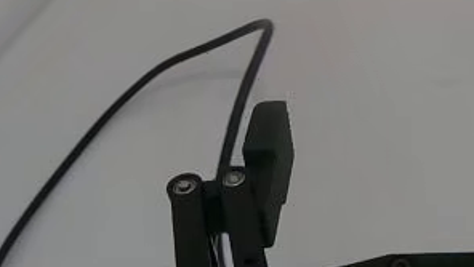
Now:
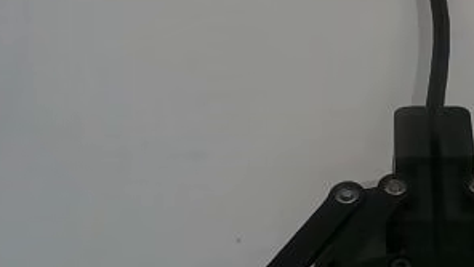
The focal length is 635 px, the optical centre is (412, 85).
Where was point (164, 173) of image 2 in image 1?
[414, 128]
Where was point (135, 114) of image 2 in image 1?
[397, 90]
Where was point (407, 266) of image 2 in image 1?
on the gripper
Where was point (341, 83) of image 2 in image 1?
out of view
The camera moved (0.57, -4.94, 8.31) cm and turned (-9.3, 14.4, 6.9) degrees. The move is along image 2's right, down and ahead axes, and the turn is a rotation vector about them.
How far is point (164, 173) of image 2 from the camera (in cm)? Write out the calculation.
Same point in image 1: (414, 128)
Lens distortion: small
With the camera's turn undone = (414, 128) rotated by (9.3, -14.4, -6.9) degrees = (250, 33)
Shift in y = 33 - 173 = -140 px
Pixels from centre = 33 - 85 = -52 px
Depth = (focal length * move down - pixels from centre * move ahead) / shift = (635 * (-4.94) - (-52) * 8.31) / (-140) = (-3136.9 - (-432.12)) / (-140) = -2704.78 / (-140) = 19.3 cm
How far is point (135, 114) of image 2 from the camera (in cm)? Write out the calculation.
Same point in image 1: (397, 90)
Lens distortion: small
With the camera's turn undone = (397, 90) rotated by (9.3, -14.4, -6.9) degrees = (226, -4)
Shift in y = -4 - 114 = -118 px
Pixels from centre = -4 - 85 = -89 px
Depth = (focal length * move down - pixels from centre * move ahead) / shift = (635 * (-4.94) - (-89) * 8.31) / (-118) = (-3136.9 - (-739.59)) / (-118) = -2397.31 / (-118) = 20.3 cm
